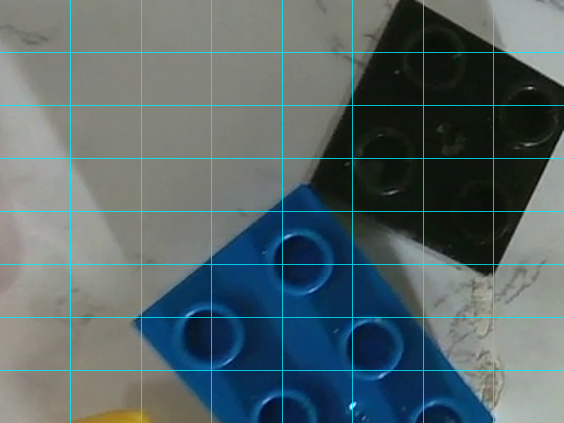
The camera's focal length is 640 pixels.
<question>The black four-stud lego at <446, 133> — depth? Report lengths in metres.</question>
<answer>0.093</answer>
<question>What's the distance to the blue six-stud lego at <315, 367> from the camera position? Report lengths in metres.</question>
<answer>0.093</answer>
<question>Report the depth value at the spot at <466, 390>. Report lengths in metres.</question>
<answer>0.094</answer>
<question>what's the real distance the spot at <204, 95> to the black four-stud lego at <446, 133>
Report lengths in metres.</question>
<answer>0.042</answer>
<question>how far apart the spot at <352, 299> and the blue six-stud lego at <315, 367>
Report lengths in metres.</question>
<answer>0.011</answer>
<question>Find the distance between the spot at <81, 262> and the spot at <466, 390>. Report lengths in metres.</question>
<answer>0.066</answer>
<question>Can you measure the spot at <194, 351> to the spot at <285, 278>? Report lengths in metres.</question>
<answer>0.016</answer>
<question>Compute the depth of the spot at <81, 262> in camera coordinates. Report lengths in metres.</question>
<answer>0.111</answer>
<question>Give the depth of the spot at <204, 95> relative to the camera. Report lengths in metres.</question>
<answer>0.111</answer>
